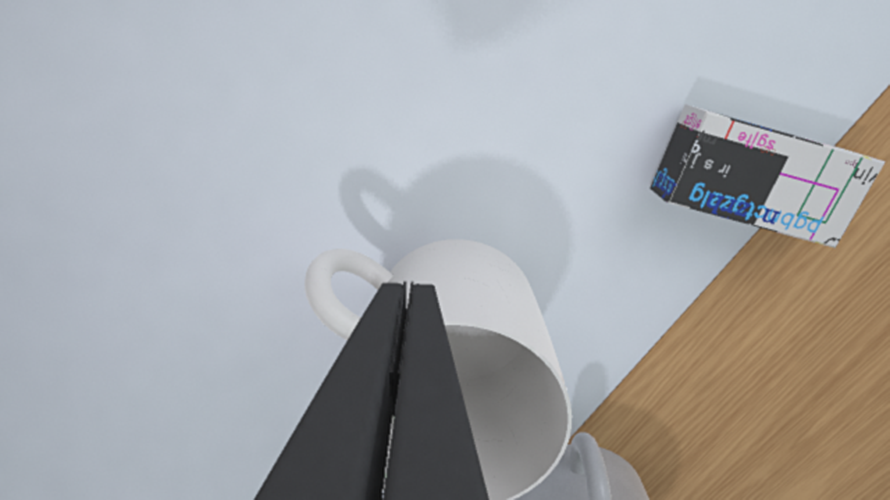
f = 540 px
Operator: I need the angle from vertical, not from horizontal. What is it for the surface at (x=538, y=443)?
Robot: Approximately 1 deg
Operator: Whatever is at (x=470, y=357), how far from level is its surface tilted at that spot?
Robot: Approximately 0 deg
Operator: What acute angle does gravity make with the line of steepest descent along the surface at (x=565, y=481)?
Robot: Approximately 2 deg
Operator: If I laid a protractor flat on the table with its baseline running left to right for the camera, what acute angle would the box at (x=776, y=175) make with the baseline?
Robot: Approximately 15 deg
